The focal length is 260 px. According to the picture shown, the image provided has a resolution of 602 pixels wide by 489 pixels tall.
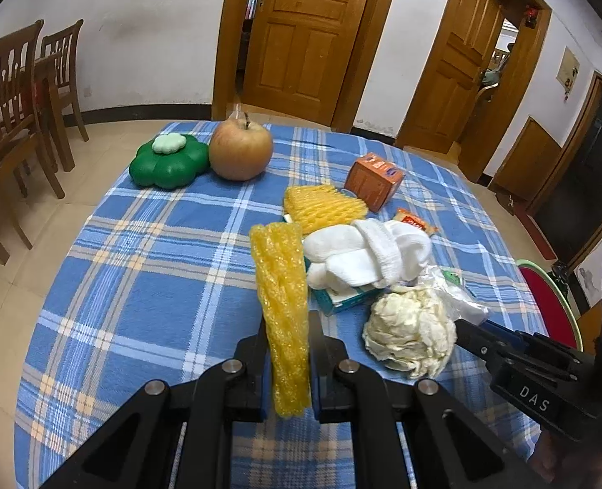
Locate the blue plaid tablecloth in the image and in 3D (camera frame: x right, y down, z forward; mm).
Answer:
(151,267), at (-114, 17, 173)

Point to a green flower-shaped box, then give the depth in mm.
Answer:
(168, 161), 227 mm

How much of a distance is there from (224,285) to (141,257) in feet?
0.24

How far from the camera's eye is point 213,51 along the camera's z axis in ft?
3.98

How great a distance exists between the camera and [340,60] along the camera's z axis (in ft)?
4.84

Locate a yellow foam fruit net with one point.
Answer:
(282, 309)

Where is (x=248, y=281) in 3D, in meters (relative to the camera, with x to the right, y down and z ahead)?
(-0.039, 0.027, 0.185)

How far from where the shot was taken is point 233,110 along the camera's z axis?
1.80 m

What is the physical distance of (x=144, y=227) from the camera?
0.646ft

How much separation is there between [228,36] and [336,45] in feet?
2.44

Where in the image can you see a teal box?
[343,298]

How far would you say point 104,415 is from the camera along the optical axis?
0.09m

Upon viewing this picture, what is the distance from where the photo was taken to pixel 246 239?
21.2 centimetres

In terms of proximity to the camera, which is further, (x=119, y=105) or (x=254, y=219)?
(x=119, y=105)

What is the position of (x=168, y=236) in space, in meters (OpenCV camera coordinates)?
(-0.111, -0.007, 0.196)

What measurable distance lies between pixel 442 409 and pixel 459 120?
8.963 feet

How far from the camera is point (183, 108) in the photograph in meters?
1.50

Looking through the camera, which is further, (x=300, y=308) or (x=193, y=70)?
(x=193, y=70)

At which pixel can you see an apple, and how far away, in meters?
[240, 148], 0.228 meters

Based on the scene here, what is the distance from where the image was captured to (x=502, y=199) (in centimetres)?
186.4

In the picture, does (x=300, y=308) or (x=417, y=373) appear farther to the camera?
(x=417, y=373)

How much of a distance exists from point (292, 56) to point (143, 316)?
2.02m
